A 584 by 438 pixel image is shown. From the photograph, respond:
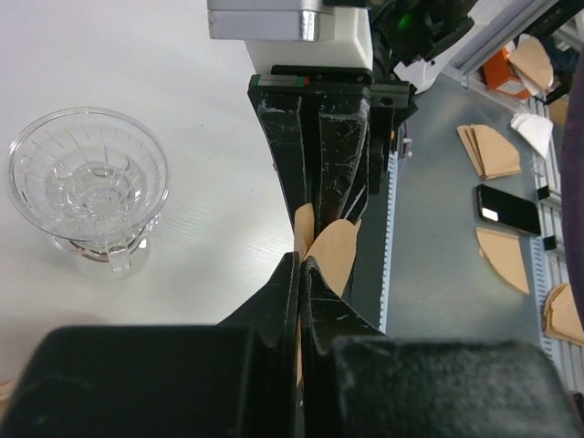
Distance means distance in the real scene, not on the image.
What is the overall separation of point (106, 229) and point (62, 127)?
0.275 ft

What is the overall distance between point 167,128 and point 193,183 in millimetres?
93

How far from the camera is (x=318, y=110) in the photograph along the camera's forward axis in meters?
0.17

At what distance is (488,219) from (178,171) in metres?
0.59

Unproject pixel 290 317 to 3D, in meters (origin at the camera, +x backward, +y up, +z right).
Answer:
(-0.085, -0.023, -0.001)

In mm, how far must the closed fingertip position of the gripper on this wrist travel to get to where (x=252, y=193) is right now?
395

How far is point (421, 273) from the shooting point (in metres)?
0.60

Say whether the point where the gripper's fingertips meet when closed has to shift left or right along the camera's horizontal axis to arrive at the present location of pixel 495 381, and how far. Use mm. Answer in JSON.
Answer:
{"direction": "right", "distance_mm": 16}

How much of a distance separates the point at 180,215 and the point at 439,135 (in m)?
0.56

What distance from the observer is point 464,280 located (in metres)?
0.64

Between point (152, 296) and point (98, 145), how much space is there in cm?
21.6

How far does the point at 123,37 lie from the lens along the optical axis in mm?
538

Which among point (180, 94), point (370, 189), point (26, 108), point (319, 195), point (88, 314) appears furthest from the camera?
point (180, 94)

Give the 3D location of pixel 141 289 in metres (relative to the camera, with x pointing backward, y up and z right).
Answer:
(-0.433, -0.085, -0.189)

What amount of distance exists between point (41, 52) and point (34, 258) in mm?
289

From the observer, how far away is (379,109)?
0.19m

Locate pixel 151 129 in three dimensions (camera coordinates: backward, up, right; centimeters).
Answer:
(-50.7, 12.9, -20.7)

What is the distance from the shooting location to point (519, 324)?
0.65m

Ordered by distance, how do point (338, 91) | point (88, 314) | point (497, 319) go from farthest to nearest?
point (497, 319) > point (88, 314) > point (338, 91)

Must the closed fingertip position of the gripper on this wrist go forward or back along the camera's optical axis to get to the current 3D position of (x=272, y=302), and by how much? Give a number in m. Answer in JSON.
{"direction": "back", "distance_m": 0.056}

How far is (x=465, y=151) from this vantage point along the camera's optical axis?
760mm

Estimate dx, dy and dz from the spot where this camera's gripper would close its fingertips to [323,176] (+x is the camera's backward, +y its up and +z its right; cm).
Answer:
(-3.8, 4.2, 1.3)

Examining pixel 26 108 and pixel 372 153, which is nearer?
pixel 372 153

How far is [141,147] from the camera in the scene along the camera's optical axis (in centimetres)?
28.4

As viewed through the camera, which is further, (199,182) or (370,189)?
(199,182)

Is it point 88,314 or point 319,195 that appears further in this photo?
point 88,314

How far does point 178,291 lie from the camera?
1.472ft
